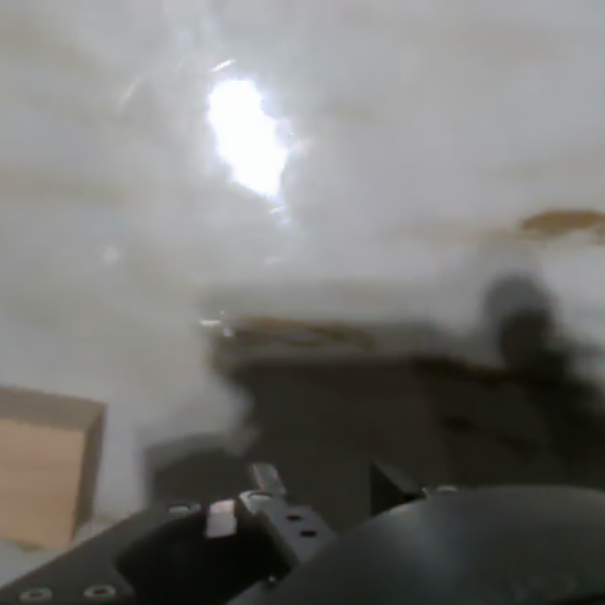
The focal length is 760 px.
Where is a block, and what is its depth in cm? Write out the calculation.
Position in the image: (27, 431)
Edge pixels: (13, 539), (36, 393)
Size in the image = √((36 − 13)² + (539 − 393)²) = 148 px
True size ≈ 6.0 cm
Distance = focal length × true size / size in the image = 760 × 6.0 / 148 = 30.8 cm
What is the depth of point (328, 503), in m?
0.335
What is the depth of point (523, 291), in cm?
32.2
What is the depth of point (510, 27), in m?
0.314
